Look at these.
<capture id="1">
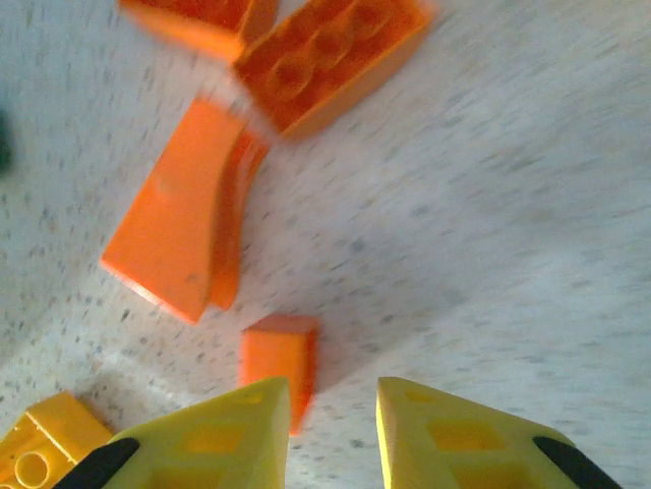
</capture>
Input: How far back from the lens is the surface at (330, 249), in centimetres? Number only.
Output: 15.1
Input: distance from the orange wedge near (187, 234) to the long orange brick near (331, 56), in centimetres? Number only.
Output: 7.4
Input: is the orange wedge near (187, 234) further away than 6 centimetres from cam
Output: yes
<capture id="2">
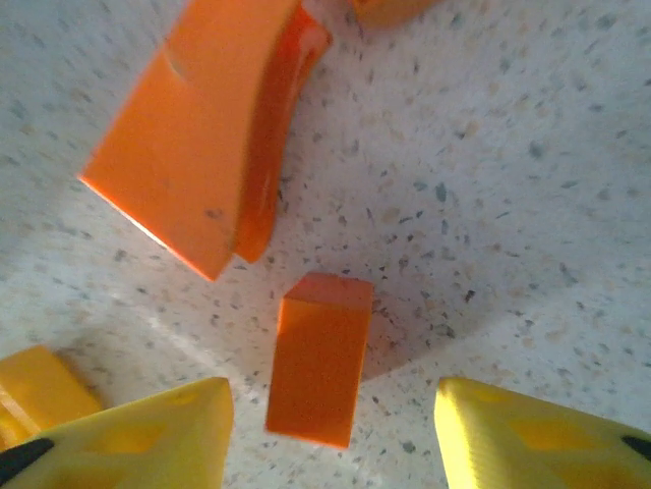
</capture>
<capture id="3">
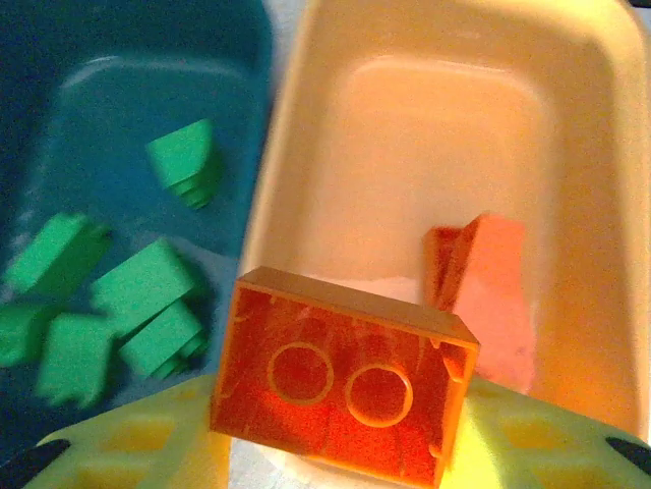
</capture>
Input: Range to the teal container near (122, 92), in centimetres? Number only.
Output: 24.9
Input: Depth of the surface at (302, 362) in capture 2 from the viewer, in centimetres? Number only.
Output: 8.4
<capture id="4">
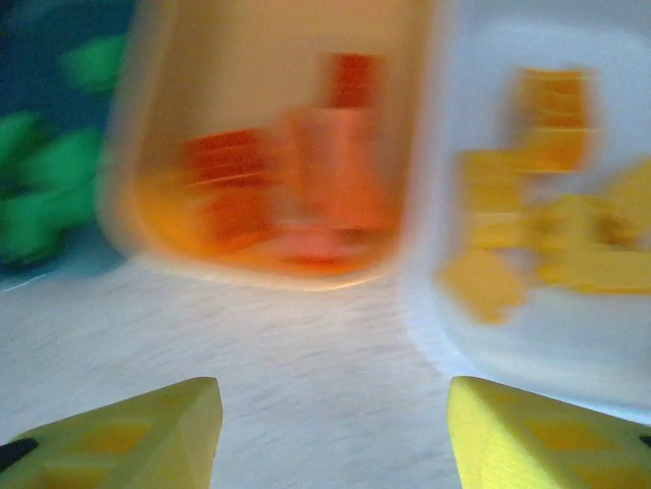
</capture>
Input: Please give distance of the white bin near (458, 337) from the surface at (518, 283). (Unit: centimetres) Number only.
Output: 4.7
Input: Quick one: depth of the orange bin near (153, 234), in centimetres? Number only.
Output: 21.2
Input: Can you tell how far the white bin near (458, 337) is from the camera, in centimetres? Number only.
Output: 23.6
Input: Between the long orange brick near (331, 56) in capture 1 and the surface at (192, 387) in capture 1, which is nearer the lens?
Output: long orange brick near (331, 56) in capture 1
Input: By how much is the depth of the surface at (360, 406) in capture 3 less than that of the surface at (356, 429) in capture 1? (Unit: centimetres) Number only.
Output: 7.1
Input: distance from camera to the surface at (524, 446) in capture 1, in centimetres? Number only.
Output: 6.0
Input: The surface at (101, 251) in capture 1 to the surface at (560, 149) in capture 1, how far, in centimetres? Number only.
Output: 18.1
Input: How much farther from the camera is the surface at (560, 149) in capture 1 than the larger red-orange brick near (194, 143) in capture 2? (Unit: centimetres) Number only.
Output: 6.1
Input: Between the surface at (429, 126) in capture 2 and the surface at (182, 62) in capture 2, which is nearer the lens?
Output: surface at (182, 62) in capture 2
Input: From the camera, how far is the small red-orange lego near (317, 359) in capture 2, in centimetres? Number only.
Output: 8.4
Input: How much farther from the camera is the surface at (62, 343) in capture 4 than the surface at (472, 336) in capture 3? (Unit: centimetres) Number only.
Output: 18.6
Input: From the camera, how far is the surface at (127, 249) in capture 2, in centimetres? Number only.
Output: 12.1
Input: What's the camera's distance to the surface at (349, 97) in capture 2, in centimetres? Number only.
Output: 10.8
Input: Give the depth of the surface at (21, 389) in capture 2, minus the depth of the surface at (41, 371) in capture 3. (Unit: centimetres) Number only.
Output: -10.4
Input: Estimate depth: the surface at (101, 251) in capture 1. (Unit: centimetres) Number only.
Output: 16.0
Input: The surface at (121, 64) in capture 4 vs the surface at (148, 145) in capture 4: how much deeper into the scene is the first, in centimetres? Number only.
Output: 3.6
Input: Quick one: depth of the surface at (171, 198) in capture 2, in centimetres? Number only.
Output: 8.4
